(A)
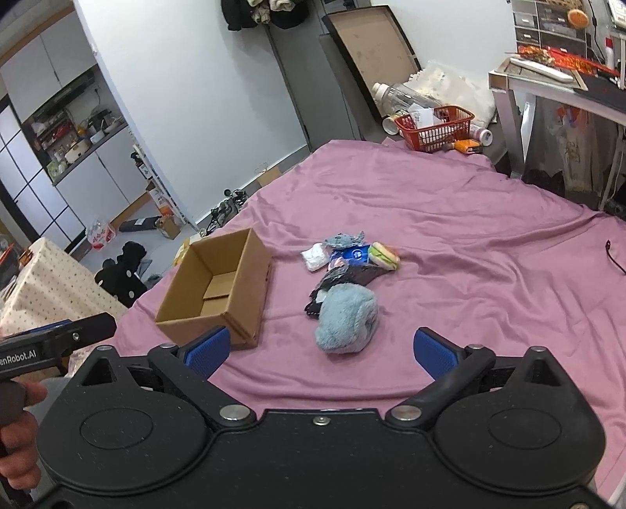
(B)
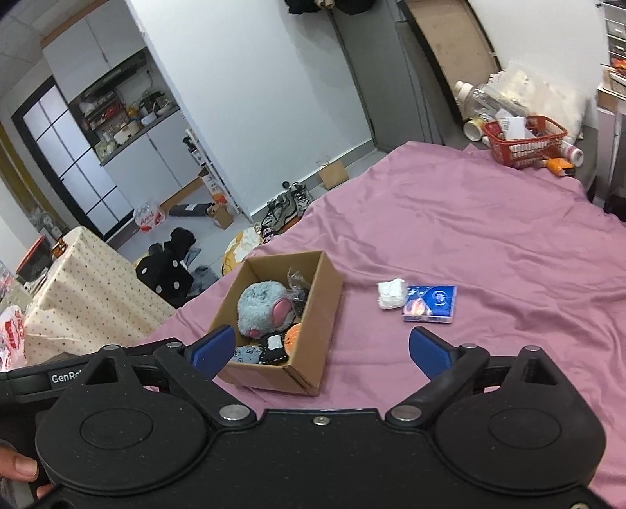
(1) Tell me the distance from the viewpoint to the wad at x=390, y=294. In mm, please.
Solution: 412 mm.
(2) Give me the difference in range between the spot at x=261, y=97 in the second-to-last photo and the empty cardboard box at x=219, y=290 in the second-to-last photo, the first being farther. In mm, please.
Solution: 958 mm.
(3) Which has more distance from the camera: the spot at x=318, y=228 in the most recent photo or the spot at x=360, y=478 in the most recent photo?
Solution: The spot at x=318, y=228 in the most recent photo.
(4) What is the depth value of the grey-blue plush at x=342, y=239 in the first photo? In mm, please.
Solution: 494 mm.
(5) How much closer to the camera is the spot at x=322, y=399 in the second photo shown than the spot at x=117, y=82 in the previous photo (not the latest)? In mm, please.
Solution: 591 mm.
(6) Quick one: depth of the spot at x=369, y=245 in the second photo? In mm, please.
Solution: 533 mm.
